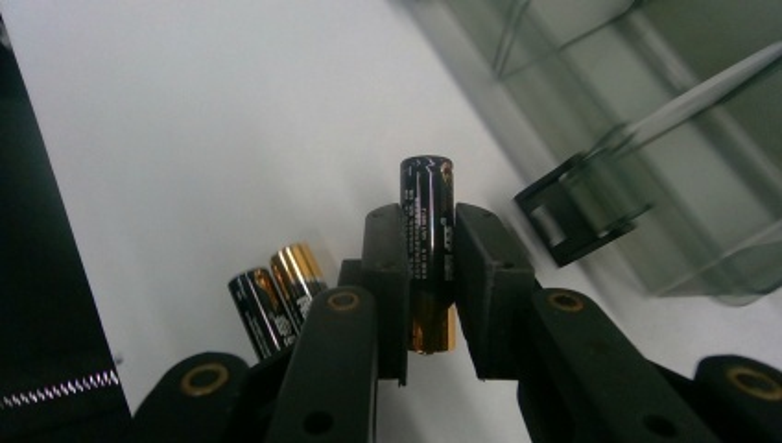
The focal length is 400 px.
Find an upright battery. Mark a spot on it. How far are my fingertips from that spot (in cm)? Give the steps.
Where the fingertips would meet: pixel (422, 244), depth ≈ 11.2 cm
Upright battery: pixel (426, 244), depth ≈ 9.6 cm
Forward = object depth - fingertip depth = 9.6 - 11.2 = -1.6 cm
Right of the fingertips ≈ 0.0 cm
Down from the fingertips ≈ -0.1 cm
Total distance = √(forward² + right² + down²) = √((-1.6)² + 0.0² + (-0.1)²) = 1.6 cm
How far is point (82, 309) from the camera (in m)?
0.144
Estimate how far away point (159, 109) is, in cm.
16.0
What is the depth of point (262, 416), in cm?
6.1
